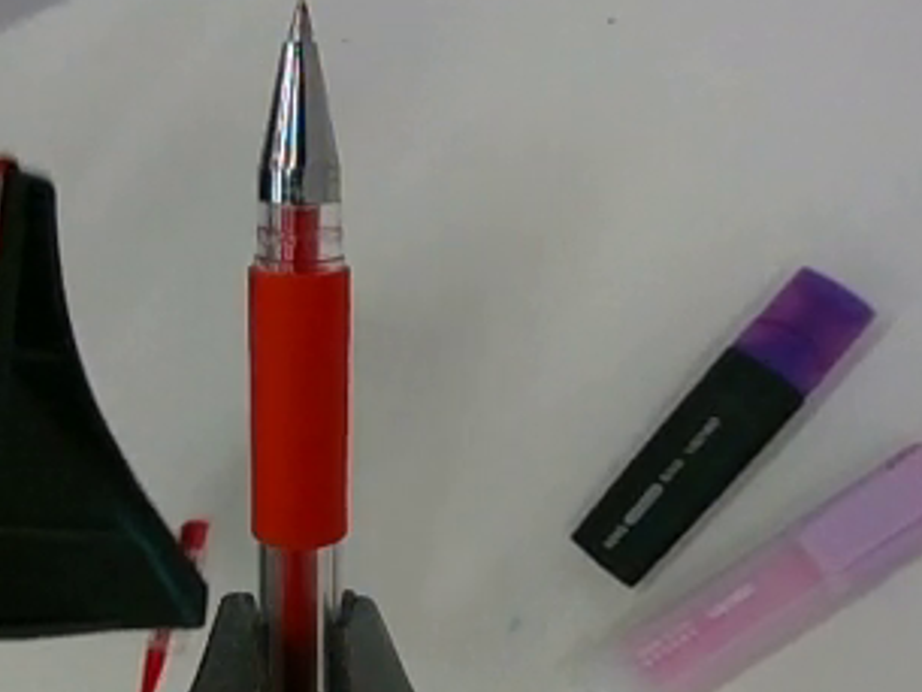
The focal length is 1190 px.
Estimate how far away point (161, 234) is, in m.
0.448
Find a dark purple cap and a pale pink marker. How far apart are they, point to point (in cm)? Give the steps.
Dark purple cap: at (808, 324), depth ≈ 33.4 cm
Pale pink marker: at (884, 521), depth ≈ 31.0 cm
Gap across the image ≈ 5.5 cm
Depth gap = 33.4 − 31.0 = 2.4 cm
Distance = √(gap across the image² + depth gap²) = √(5.5² + 2.4²) = 6.0 cm
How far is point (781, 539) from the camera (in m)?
0.324
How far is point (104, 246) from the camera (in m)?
0.456
